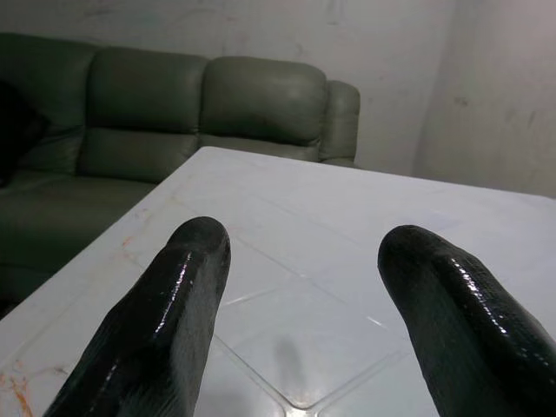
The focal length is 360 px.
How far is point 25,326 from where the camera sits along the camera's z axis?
239mm

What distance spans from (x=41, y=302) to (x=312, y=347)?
8.04 inches

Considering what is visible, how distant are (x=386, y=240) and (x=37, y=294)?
0.28 metres

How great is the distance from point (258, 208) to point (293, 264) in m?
0.15

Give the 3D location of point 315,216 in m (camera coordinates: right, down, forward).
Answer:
(0.048, 0.011, 0.499)

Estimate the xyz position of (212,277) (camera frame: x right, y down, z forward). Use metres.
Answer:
(-0.017, 0.016, 0.085)

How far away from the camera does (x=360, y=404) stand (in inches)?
8.77

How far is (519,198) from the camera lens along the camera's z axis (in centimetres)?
84.4

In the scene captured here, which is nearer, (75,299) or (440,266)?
(440,266)

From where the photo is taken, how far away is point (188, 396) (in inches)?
2.72

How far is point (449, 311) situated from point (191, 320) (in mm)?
50

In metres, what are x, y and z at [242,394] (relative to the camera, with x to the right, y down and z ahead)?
(-0.024, 0.115, 0.219)

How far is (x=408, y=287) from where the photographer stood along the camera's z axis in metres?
0.09

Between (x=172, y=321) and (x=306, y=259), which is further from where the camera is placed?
(x=306, y=259)

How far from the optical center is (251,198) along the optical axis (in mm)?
538

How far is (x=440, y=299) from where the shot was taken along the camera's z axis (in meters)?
0.07

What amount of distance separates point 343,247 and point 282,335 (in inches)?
6.95

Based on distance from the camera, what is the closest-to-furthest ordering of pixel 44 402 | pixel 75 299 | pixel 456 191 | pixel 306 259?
pixel 44 402
pixel 75 299
pixel 306 259
pixel 456 191

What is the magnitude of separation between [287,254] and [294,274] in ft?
0.12

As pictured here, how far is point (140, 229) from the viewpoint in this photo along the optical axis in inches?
15.43

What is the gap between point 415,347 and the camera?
8.5 cm

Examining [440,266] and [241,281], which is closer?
[440,266]

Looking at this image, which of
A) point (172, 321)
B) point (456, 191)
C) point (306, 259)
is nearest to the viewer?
point (172, 321)
